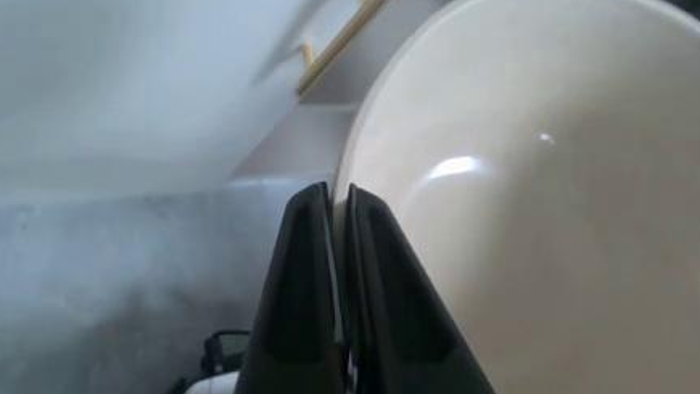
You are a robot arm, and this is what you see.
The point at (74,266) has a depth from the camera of 813 millimetres.
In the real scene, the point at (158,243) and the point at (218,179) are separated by 236 millimetres, point to point.
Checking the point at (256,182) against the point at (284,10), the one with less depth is the point at (284,10).
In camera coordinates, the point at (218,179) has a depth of 737 millimetres.
